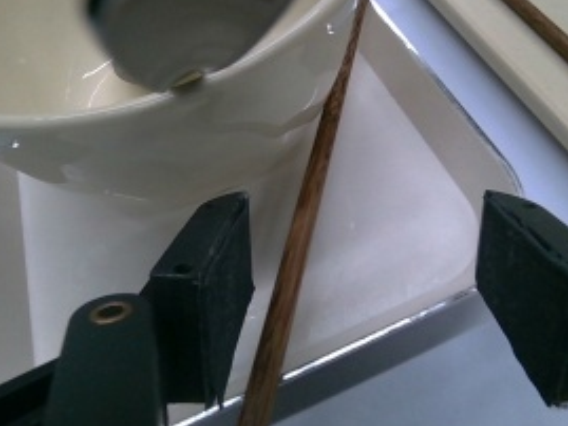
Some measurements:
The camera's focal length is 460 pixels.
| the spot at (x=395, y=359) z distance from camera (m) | 0.12 |
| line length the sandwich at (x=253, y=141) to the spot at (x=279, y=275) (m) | Not in this picture. |
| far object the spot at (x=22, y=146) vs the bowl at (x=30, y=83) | bowl at (x=30, y=83) |
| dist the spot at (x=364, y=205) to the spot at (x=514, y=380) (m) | 0.06 |
